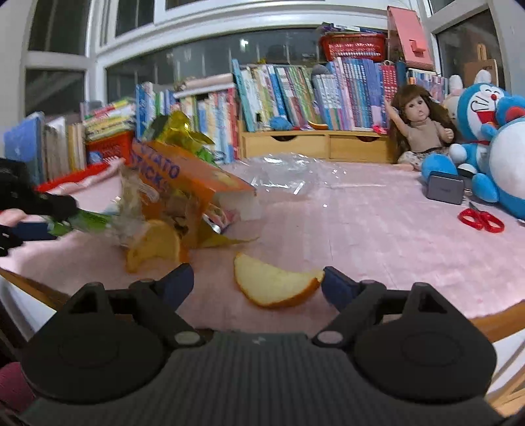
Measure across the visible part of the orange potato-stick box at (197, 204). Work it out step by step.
Physical size ≈ 13.6 cm
Opposite edges: (138, 173), (258, 236)
Size in the image = √((258 - 138)² + (236 - 173)²) = 136 px
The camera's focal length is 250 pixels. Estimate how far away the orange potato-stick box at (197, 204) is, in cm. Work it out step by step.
Depth = focal length × physical size / size in the image = 250 × 13.6 / 136 = 25.0 cm
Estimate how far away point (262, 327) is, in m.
0.13
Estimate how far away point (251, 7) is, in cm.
67.5
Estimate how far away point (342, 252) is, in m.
0.21
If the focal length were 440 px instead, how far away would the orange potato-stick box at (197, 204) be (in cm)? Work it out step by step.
Depth = focal length × physical size / size in the image = 440 × 13.6 / 136 = 44.0 cm
